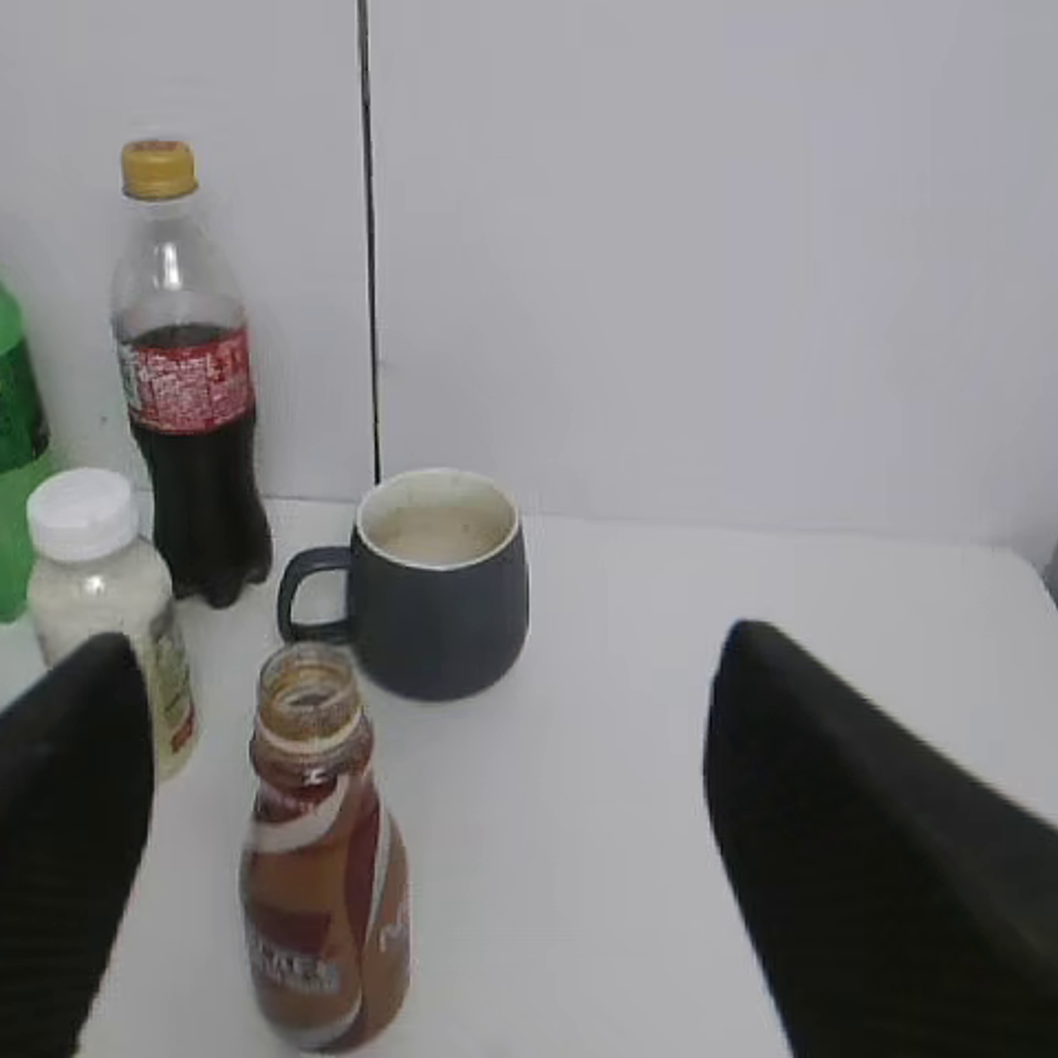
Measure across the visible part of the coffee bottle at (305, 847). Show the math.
True span ≈ 5.0 cm
Endpoints: (244, 850), (402, 843)
Span in pixels = sqrt((402 - 244)^2 + (850 - 843)^2) = 158 px
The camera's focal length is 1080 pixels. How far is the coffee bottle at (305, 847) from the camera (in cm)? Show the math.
Depth = focal length * true span / span in pixels = 1080 * 5.0 / 158 = 34.2 cm
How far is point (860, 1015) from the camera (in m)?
0.085
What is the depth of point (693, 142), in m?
0.495
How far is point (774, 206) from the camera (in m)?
0.508
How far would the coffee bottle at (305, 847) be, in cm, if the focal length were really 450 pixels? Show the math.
Depth = focal length * true span / span in pixels = 450 * 5.0 / 158 = 14.2 cm
